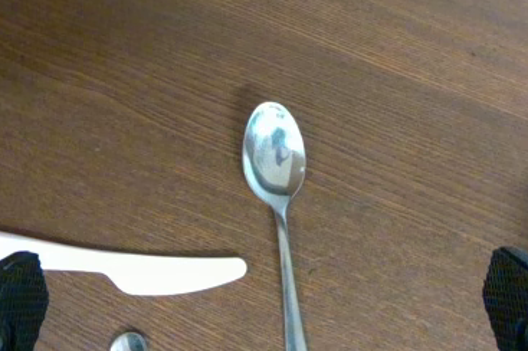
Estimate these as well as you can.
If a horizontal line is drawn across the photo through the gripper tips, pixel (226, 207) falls above it.
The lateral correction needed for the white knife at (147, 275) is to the left.
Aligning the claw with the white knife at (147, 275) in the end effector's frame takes 72 mm to the left and 137 mm down.
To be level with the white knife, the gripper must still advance 134 mm.
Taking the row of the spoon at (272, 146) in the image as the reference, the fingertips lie below it.
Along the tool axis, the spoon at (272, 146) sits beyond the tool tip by 185 mm.
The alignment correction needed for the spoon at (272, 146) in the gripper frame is 2 mm to the right and 78 mm down.
